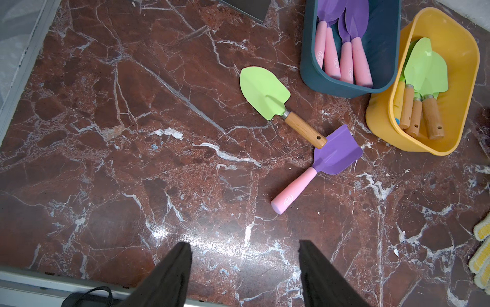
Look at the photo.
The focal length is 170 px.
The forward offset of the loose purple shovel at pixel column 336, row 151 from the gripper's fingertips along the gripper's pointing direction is 235 mm.
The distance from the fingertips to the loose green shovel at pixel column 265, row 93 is 276 mm.
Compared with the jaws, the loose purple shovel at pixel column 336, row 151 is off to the right.
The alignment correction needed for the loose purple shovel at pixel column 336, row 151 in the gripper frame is 179 mm to the right and 60 mm down.
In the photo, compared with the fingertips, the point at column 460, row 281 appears lower.
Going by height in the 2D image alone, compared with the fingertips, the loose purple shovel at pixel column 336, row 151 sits higher.
